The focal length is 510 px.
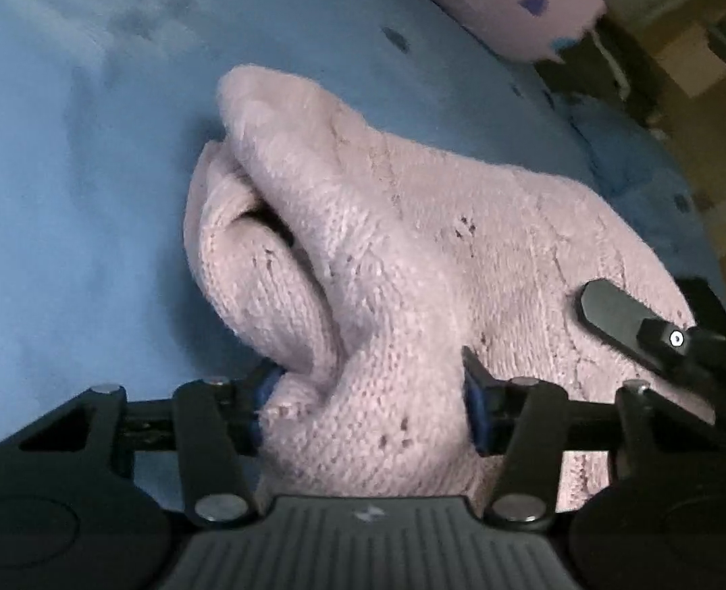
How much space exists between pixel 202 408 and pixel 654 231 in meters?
0.92

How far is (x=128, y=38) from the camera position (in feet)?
0.77

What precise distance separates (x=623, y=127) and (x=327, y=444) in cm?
110.3

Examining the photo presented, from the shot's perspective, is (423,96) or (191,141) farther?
(423,96)

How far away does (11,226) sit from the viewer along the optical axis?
0.515ft

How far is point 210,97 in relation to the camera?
10.40 inches

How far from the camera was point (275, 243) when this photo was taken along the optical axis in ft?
0.50

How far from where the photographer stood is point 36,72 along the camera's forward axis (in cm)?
18.4

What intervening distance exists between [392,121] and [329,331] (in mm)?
322

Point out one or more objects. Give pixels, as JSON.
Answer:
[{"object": "small pink knitted garment", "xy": [412, 248]}]

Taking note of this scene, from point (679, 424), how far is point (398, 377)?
2.58 inches

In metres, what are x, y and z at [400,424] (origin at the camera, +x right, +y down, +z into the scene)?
(0.009, 0.031, 0.116)

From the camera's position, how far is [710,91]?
1.03m

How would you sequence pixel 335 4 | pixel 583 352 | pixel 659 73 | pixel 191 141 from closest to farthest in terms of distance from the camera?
pixel 583 352, pixel 191 141, pixel 335 4, pixel 659 73

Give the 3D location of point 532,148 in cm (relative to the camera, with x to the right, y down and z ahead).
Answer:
(25.3, -21.5, 69.9)

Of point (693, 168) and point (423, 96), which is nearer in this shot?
point (423, 96)

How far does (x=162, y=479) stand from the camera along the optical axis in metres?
0.16

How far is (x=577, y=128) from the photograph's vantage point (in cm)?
96.9
